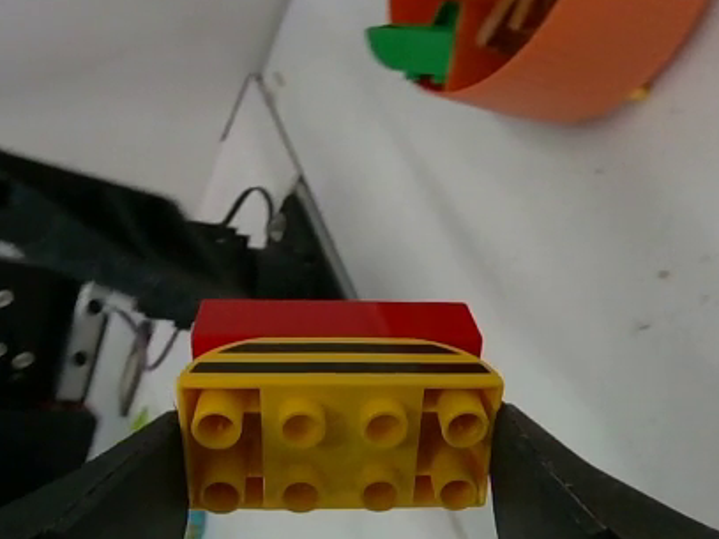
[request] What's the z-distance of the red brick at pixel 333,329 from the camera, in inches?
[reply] 6.0 inches
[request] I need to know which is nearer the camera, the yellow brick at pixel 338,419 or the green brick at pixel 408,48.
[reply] The yellow brick
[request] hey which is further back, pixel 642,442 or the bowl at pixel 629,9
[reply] Pixel 642,442
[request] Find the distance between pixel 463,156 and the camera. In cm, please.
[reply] 46.9 centimetres
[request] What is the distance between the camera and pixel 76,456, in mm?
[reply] 249 millimetres
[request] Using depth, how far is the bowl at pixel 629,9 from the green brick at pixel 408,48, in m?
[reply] 0.101 metres
